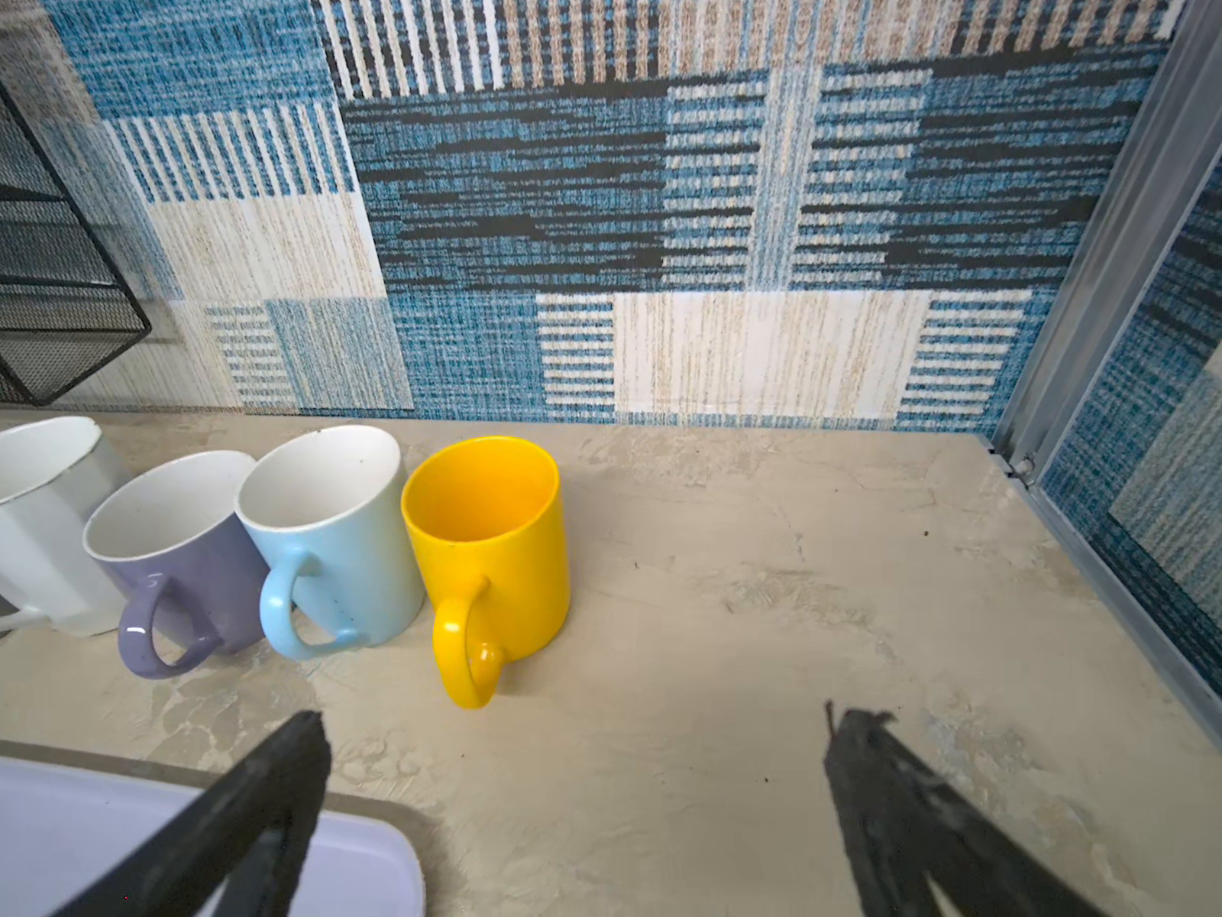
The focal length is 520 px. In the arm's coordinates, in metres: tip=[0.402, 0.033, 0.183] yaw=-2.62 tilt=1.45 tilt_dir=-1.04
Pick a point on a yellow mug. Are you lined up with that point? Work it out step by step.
Yellow mug: at (483, 494)
Spot straight below the gripper: below the picture
Error right in the picture ≈ -0.062 m
Error up in the picture ≈ 0.198 m
Picture right, in the arm's axes = (cos(yaw), sin(yaw)) = (cos(-2.62), sin(-2.62)) = (-0.867, -0.498)
Picture up, in the arm's axes = (-sin(yaw), cos(yaw)) = (0.498, -0.867)
Move = error right × picture right + error up × picture up = -0.062 × (-0.867, -0.498) + 0.198 × (0.498, -0.867) = (0.152, -0.141) m
Target = tip + move = (0.402, 0.033) + (0.152, -0.141) = (0.554, -0.108) m
Length of the move = √(0.152² + (-0.141)²) = 0.207 m
Lined up (within 0.02 m)? 0.207 ≥ 0.02, so no
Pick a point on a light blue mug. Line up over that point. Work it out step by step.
Light blue mug: at (321, 555)
Spot straight below the gripper: below the picture
Error right in the picture ≈ -0.128 m
Error up in the picture ≈ 0.132 m
Picture right, in the arm's axes = (cos(yaw), sin(yaw)) = (cos(-2.62), sin(-2.62)) = (-0.867, -0.498)
Picture up, in the arm's axes = (-sin(yaw), cos(yaw)) = (0.498, -0.867)
Move = error right × picture right + error up × picture up = -0.128 × (-0.867, -0.498) + 0.132 × (0.498, -0.867) = (0.177, -0.051) m
Target = tip + move = (0.402, 0.033) + (0.177, -0.051) = (0.579, -0.018) m
Length of the move = √(0.177² + (-0.051)²) = 0.184 m
Lined up to begin with (within 0.02 m)? 0.184 ≥ 0.02, so no
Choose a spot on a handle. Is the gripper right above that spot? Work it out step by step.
Handle: at (137, 619)
Spot straight below the gripper: below the picture
Error right in the picture ≈ -0.216 m
Error up in the picture ≈ 0.115 m
Picture right, in the arm's axes = (cos(yaw), sin(yaw)) = (cos(-2.62), sin(-2.62)) = (-0.867, -0.498)
Picture up, in the arm's axes = (-sin(yaw), cos(yaw)) = (0.498, -0.867)
Move = error right × picture right + error up × picture up = -0.216 × (-0.867, -0.498) + 0.115 × (0.498, -0.867) = (0.245, 0.008) m
Target = tip + move = (0.402, 0.033) + (0.245, 0.008) = (0.647, 0.041) m
Length of the move = √(0.245² + 0.008²) = 0.245 m
Lined up (within 0.02 m)? 0.245 ≥ 0.02, so no
